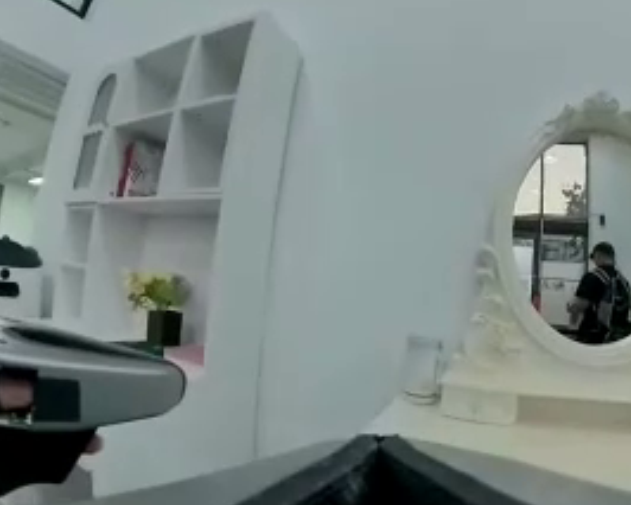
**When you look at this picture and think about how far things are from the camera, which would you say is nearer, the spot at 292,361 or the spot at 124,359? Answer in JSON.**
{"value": "spot at 124,359"}

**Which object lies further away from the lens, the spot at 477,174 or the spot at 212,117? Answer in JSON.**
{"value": "spot at 212,117"}

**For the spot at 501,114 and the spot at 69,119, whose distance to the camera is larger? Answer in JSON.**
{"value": "spot at 69,119"}

